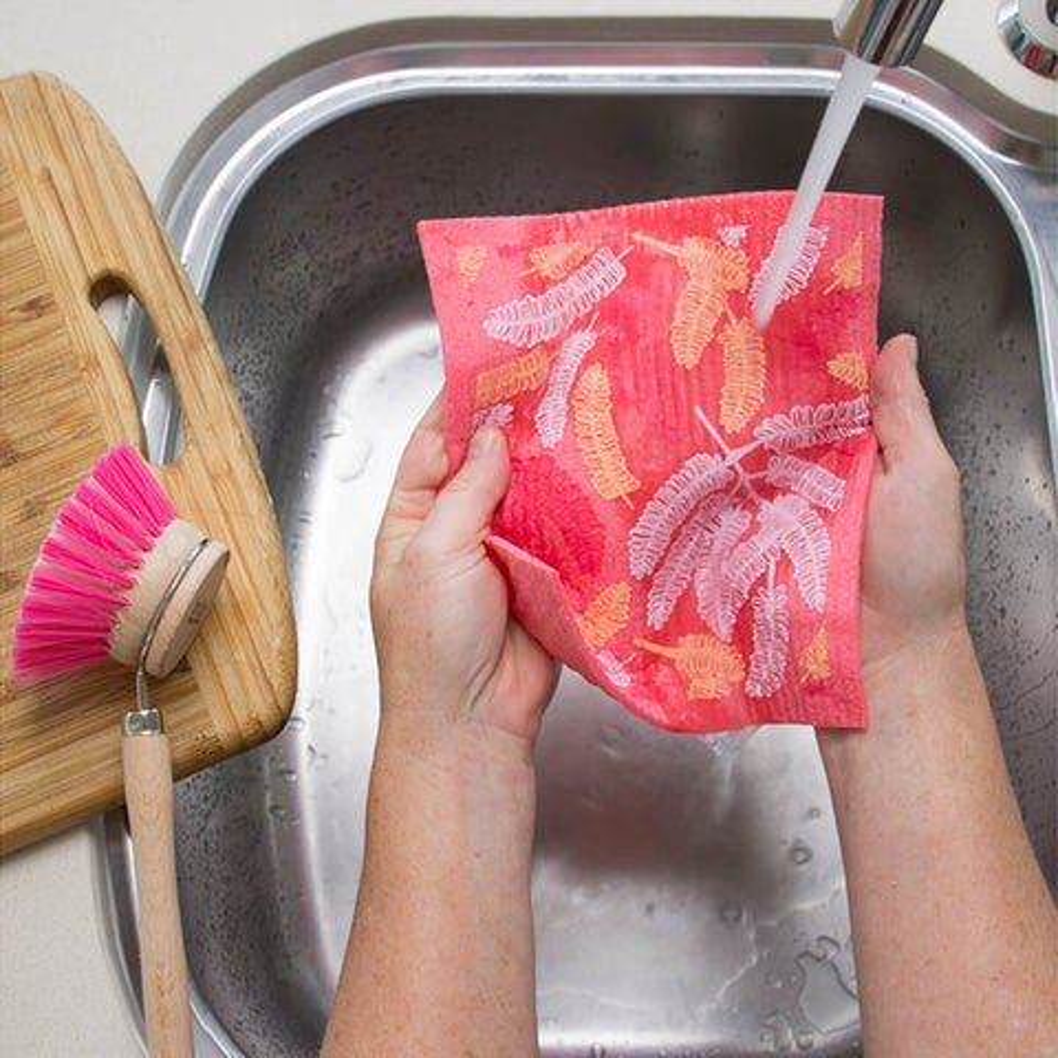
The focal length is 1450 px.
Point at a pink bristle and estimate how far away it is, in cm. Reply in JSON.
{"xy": [89, 567], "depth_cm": 46.6}
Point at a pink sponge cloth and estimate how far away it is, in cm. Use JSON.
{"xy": [675, 444], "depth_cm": 50.2}
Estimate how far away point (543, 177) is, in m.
0.612
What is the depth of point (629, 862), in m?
0.604
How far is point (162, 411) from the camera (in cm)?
53.4
